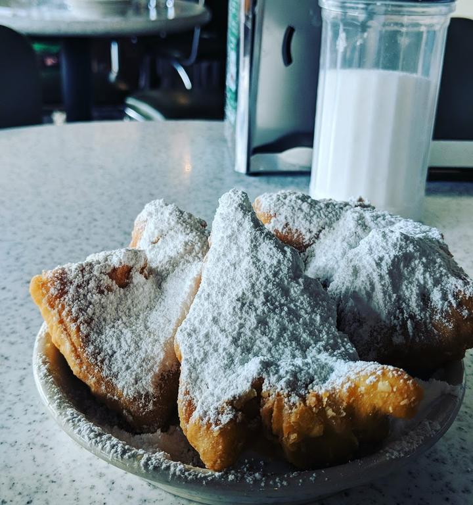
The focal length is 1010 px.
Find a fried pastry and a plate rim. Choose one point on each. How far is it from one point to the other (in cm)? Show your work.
Fried pastry: at (274, 356), depth ≈ 35.1 cm
Plate rim: at (243, 487), depth ≈ 33.2 cm
Gap in the image plane ≈ 4.3 cm
Depth gap = 35.1 - 33.2 = 1.9 cm
Straight-line distance = √(gap in the image plane² + depth gap²) = √(4.3² + 1.9²) = 4.7 cm
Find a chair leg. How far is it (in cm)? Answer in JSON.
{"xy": [114, 62], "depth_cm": 271.5}
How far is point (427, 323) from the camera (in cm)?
38.3
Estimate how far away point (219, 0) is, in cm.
232.2
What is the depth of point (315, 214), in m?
0.441
